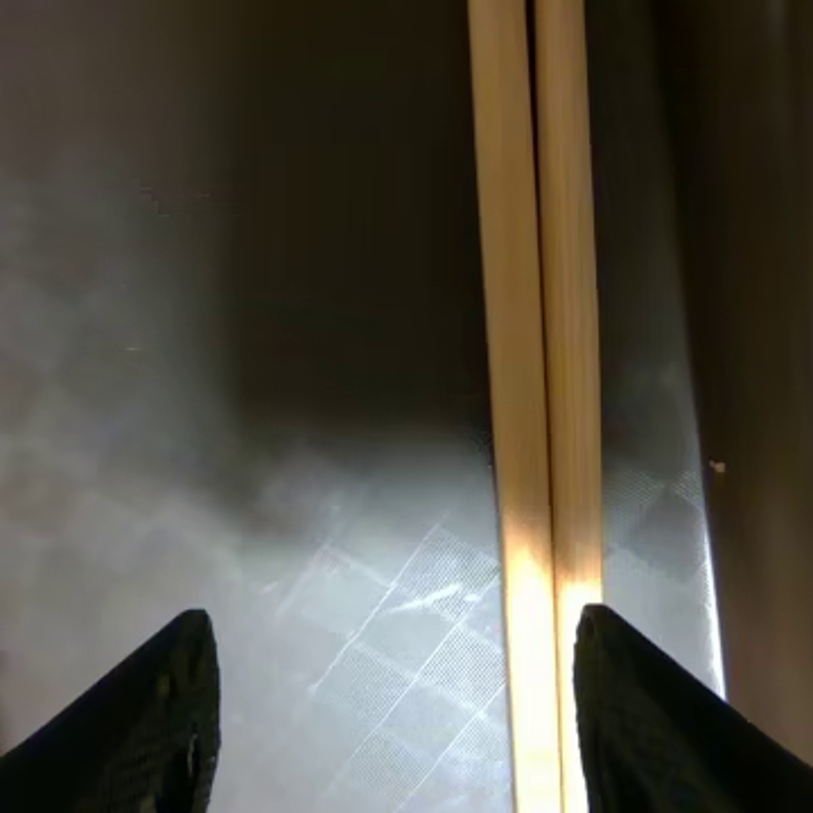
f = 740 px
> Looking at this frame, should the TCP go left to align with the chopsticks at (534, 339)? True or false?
false
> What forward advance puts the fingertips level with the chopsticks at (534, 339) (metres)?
0.024 m
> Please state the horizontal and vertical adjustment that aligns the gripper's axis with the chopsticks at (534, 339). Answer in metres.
right: 0.021 m, up: 0.037 m
